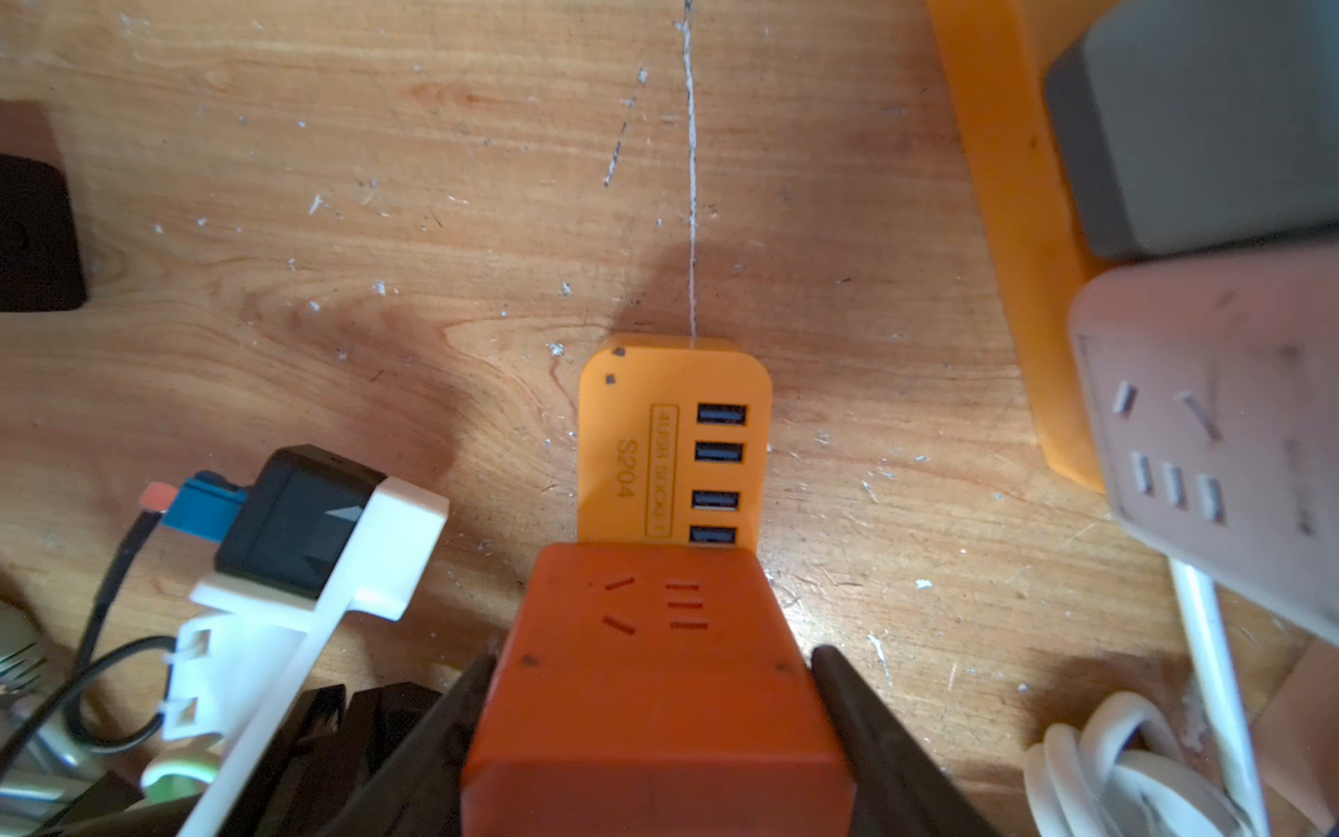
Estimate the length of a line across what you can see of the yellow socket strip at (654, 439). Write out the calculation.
Real size ≈ 4.5 cm
Endpoints: (579, 436), (768, 445)
Size in the image = sqrt((768 - 579)^2 + (445 - 436)^2) = 189 px
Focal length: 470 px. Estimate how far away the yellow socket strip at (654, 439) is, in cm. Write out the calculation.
Depth = focal length * real size / size in the image = 470 * 4.5 / 189 = 11.2 cm
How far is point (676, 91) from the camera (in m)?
0.136
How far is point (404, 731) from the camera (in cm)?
13.5
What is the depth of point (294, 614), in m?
0.111
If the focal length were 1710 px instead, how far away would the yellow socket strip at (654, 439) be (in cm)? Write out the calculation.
Depth = focal length * real size / size in the image = 1710 * 4.5 / 189 = 40.7 cm
